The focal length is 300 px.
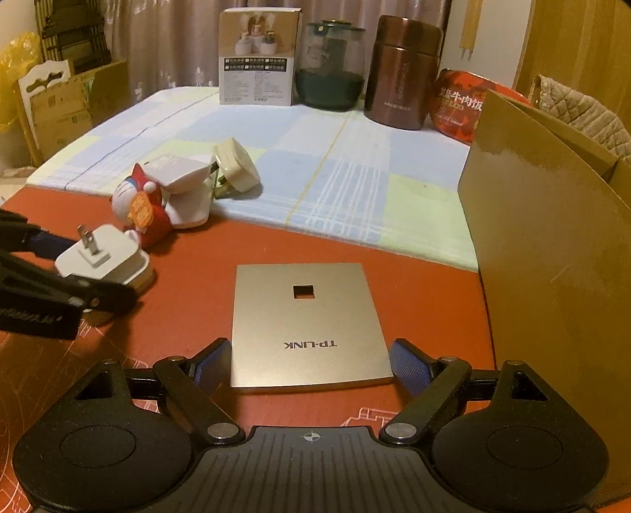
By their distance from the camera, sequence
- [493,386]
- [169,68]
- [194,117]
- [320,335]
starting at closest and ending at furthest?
[493,386]
[320,335]
[194,117]
[169,68]

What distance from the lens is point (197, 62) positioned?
1251 millimetres

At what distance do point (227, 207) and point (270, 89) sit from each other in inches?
12.94

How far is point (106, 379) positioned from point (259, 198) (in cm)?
22.2

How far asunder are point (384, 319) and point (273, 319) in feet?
0.24

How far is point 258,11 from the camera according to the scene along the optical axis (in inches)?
14.56

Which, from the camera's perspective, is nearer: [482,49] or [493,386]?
[493,386]

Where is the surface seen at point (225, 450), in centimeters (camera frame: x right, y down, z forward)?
(-1.8, 3.8, 5.0)

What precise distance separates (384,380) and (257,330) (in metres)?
0.07

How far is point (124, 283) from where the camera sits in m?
0.16

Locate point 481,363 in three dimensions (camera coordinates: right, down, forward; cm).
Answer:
(10.7, 6.7, 16.6)

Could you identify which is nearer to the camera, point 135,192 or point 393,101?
point 135,192

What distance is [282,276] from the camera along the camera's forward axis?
19.3 cm

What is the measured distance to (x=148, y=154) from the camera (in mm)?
332

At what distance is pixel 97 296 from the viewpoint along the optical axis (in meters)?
0.14

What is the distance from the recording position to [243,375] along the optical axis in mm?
143

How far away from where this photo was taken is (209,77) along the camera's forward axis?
130.7 centimetres

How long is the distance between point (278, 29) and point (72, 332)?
50.2 centimetres

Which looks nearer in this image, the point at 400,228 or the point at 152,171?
the point at 152,171

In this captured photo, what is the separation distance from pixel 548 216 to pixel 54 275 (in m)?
0.26

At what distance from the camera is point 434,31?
0.35m

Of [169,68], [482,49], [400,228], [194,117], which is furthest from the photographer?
[169,68]

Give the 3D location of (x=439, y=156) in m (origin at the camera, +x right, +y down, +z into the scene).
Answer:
(0.178, -0.144, 0.397)
